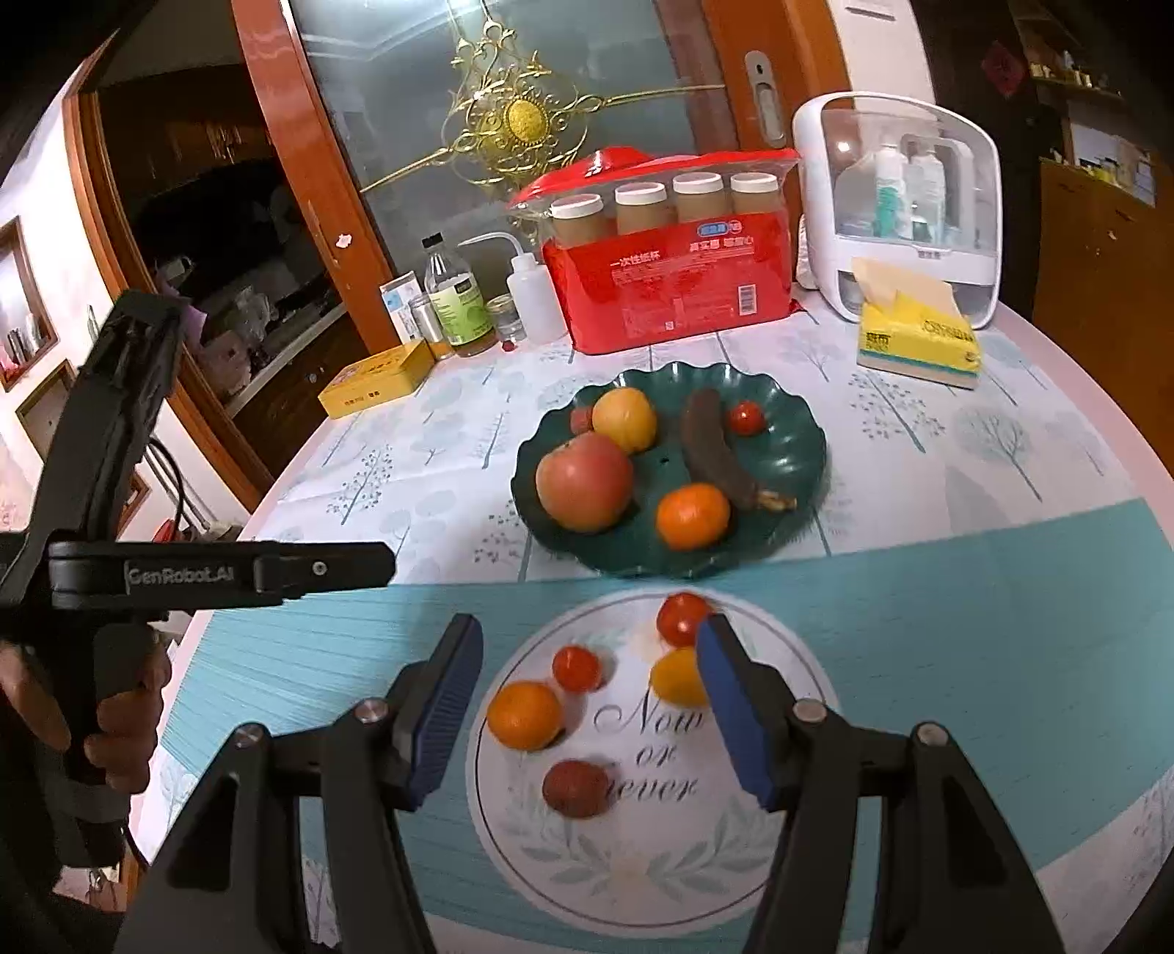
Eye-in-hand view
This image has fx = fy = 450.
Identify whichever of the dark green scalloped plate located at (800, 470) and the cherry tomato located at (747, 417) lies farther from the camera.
The cherry tomato
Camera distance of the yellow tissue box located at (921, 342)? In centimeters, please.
32.4 cm
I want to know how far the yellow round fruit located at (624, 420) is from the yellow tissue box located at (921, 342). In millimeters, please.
308 mm
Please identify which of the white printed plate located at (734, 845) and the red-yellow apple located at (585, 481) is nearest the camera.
The white printed plate
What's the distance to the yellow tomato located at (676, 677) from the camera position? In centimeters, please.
20.6 cm
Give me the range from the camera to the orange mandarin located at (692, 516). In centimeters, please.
25.8 cm
